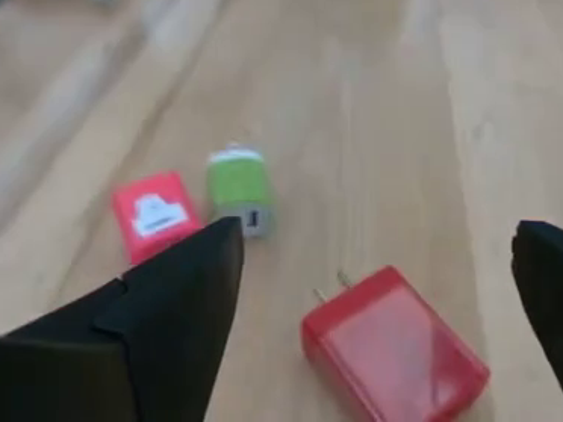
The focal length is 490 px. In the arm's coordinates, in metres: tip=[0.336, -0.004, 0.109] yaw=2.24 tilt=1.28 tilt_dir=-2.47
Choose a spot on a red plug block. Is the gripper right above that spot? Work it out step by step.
Red plug block: pixel (407, 375)
Spot straight below the gripper: (357, 407)
Offset right in the picture ≈ 0.018 m
Offset up in the picture ≈ 0.011 m
Picture right, in the arm's axes = (cos(yaw), sin(yaw)) = (cos(2.24), sin(2.24)) = (-0.620, 0.784)
Picture up, in the arm's axes = (-sin(yaw), cos(yaw)) = (-0.784, -0.620)
Move = offset right × picture right + offset up × picture up = 0.018 × (-0.620, 0.784) + 0.011 × (-0.784, -0.620) = (-0.020, 0.007) m
Target = tip + move = (0.336, -0.004) + (-0.020, 0.007) = (0.316, 0.003) m
Length of the move = √((-0.020)² + 0.007²) = 0.021 m
Lined up (within 0.02 m)? 0.021 ≥ 0.02, so no
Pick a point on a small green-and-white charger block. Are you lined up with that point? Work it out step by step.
Small green-and-white charger block: pixel (239, 188)
Spot straight below the gripper: (357, 407)
Offset right in the picture ≈ -0.052 m
Offset up in the picture ≈ 0.099 m
Picture right, in the arm's axes = (cos(yaw), sin(yaw)) = (cos(2.24), sin(2.24)) = (-0.620, 0.784)
Picture up, in the arm's axes = (-sin(yaw), cos(yaw)) = (-0.784, -0.620)
Move = offset right × picture right + offset up × picture up = -0.052 × (-0.620, 0.784) + 0.099 × (-0.784, -0.620) = (-0.045, -0.102) m
Target = tip + move = (0.336, -0.004) + (-0.045, -0.102) = (0.291, -0.106) m
Length of the move = √((-0.045)² + (-0.102)²) = 0.111 m
Lined up (within 0.02 m)? 0.111 ≥ 0.02, so no
